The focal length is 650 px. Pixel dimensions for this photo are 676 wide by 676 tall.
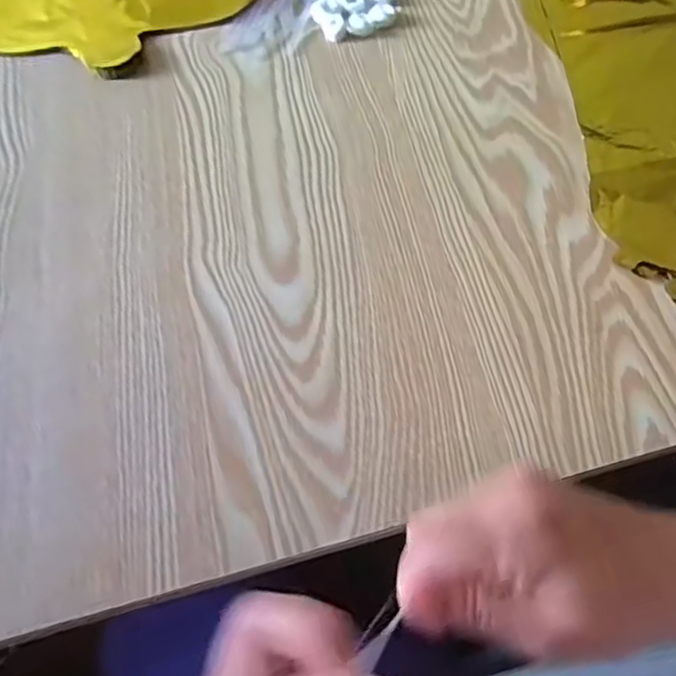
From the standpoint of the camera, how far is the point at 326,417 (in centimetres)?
37.6

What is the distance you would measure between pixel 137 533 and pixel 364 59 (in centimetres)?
36.8

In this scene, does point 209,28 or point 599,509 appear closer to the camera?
point 599,509

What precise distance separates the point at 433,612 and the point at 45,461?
0.795ft

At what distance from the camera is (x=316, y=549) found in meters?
0.346

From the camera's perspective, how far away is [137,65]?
1.719 feet

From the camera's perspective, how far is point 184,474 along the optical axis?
37.4cm

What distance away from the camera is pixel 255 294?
16.52 inches

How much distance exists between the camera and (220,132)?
48.7 centimetres

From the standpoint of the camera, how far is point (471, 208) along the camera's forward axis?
0.432 m

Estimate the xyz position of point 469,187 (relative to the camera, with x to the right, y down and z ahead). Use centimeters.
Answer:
(9.3, -10.6, 44.0)

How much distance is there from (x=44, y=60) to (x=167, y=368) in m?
0.285

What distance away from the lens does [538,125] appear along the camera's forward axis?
0.459m

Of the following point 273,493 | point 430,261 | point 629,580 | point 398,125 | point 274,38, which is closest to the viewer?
point 629,580

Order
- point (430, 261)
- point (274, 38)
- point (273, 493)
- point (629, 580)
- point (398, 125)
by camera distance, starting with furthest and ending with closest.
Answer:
point (274, 38) → point (398, 125) → point (430, 261) → point (273, 493) → point (629, 580)

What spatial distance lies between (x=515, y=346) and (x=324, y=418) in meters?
0.119

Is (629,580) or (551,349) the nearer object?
(629,580)

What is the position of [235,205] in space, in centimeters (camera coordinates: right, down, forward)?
(-6.3, -8.9, 45.3)

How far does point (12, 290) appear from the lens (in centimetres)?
44.4

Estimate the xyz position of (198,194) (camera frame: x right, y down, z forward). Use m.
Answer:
(-0.088, -0.097, 0.462)

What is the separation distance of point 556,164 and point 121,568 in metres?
0.360

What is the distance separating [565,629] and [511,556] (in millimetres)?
34

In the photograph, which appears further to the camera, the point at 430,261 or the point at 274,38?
the point at 274,38
